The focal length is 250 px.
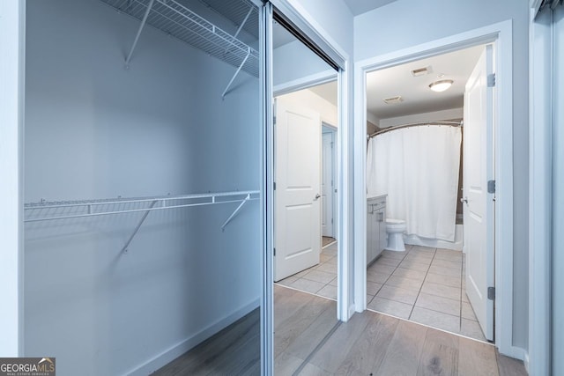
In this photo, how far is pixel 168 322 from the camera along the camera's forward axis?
4.88ft

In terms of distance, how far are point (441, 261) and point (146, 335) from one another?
353 centimetres

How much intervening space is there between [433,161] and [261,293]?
155 inches

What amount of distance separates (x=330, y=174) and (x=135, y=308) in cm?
307

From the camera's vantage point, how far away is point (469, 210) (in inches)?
86.1

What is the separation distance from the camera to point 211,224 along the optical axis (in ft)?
5.72

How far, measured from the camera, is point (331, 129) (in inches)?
121

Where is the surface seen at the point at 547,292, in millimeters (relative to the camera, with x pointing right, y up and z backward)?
(1317, -520, -1229)

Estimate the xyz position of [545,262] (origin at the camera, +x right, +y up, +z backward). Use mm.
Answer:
(1319, -374, -1239)

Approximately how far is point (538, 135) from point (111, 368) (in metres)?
2.47

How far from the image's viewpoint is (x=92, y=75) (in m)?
1.19

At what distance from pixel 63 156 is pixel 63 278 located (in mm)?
541

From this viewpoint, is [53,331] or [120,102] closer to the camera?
[53,331]

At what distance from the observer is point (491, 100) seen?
1.67 m

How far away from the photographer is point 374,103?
13.7ft

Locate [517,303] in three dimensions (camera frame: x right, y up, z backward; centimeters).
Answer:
(143, -70, -150)

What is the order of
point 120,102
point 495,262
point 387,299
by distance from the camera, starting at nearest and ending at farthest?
point 120,102 → point 495,262 → point 387,299

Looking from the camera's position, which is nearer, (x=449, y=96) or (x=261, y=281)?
(x=261, y=281)

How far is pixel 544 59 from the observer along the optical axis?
4.15 ft

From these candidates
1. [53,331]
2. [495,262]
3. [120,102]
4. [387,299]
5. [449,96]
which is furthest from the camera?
[449,96]

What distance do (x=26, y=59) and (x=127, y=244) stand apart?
907 millimetres

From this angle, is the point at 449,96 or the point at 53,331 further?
the point at 449,96

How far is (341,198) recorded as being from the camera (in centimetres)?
201
